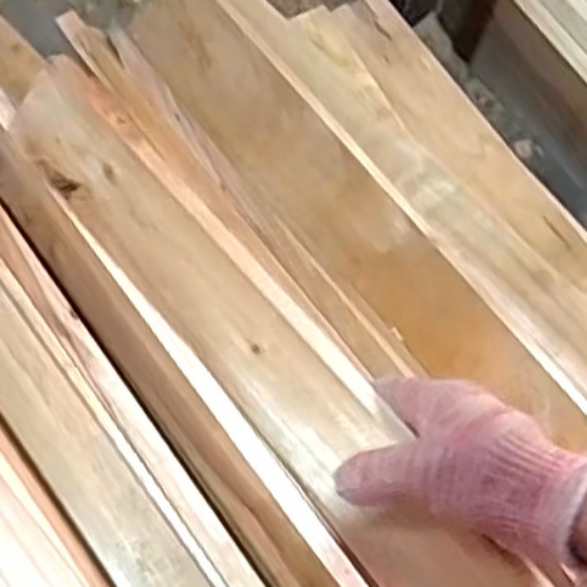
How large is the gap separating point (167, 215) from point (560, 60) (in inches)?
18.41

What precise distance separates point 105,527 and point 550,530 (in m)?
0.269

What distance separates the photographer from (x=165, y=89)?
2.112ft

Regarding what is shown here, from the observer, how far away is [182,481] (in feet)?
1.851

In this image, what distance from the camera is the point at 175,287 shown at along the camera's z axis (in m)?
0.535

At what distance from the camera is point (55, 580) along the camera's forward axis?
1.491 feet

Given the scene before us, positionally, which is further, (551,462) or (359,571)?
(359,571)

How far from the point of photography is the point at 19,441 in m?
0.542

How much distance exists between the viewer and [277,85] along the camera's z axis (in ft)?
2.046

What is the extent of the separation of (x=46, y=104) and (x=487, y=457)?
1.159 feet

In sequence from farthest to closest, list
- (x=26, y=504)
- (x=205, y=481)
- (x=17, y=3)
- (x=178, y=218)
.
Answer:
(x=17, y=3) → (x=205, y=481) → (x=178, y=218) → (x=26, y=504)

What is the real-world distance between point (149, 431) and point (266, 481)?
0.282 feet

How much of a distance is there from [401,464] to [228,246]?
163mm

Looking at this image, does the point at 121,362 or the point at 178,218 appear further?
the point at 121,362

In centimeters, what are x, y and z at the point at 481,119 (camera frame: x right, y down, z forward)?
(16.9, -15.6, 78.0)

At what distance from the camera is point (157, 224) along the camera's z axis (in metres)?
0.530

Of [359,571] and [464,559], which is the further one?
[359,571]

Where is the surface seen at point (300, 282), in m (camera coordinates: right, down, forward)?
(0.005, -0.008, 0.612)

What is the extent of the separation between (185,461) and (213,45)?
1.000ft

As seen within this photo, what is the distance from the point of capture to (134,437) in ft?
1.870

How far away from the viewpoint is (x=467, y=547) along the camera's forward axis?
1.528 ft

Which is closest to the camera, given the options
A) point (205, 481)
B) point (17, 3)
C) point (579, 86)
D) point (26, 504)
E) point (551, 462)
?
point (551, 462)

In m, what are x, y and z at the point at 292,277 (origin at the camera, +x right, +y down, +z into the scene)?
(-0.001, -0.011, 0.614)
